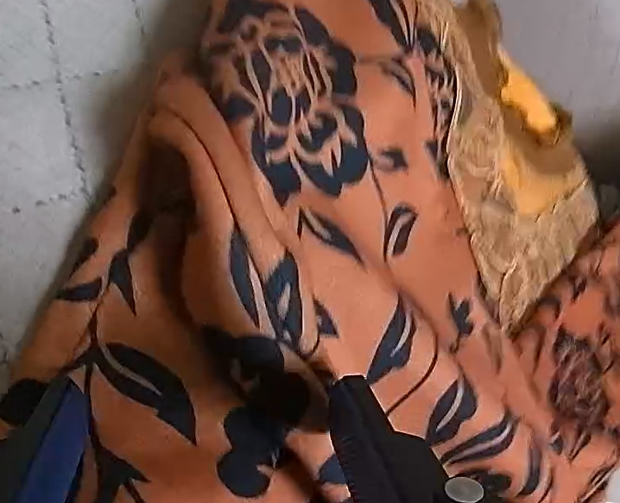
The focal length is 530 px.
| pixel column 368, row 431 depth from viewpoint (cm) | 10 |
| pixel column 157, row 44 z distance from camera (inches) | 9 |
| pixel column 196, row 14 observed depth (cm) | 25 |
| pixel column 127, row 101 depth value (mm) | 214 |
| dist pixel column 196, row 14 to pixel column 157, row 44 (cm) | 4 |
